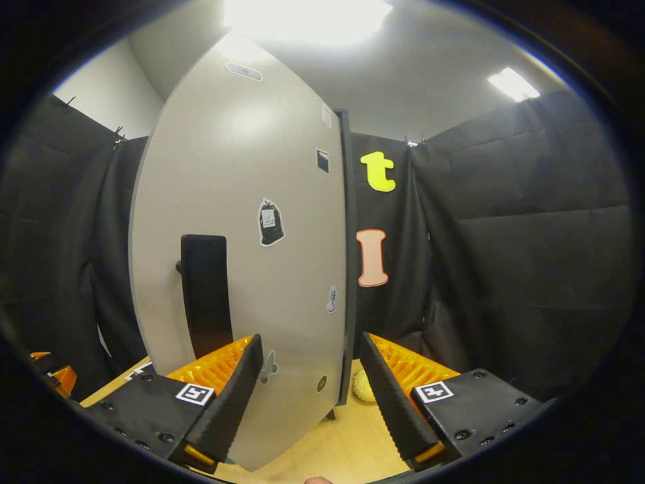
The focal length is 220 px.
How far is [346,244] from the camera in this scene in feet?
1.354

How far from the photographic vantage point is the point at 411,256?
3.479ft

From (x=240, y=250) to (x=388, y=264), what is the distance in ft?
3.173

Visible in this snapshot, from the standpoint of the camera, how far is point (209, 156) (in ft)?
0.484

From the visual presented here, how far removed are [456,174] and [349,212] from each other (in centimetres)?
78.7

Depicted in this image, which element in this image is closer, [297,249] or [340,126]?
[297,249]

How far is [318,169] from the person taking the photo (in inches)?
12.66

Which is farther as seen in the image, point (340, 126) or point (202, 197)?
point (340, 126)

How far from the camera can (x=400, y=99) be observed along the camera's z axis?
3.892 feet

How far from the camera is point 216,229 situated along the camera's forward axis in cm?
15.5

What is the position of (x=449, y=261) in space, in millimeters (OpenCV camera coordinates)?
(605, 99, 893)

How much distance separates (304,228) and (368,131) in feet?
3.840

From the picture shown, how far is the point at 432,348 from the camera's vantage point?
0.882 meters

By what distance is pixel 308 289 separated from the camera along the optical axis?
28.3 centimetres

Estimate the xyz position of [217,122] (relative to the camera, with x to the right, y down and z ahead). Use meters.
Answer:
(-0.093, -0.124, 0.150)

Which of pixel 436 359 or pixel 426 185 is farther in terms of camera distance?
pixel 426 185

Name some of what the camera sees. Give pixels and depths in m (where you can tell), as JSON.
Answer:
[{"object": "door", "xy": [242, 222], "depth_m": 0.182}, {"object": "dark handle", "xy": [205, 296]}]

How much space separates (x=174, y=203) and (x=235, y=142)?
0.096 m
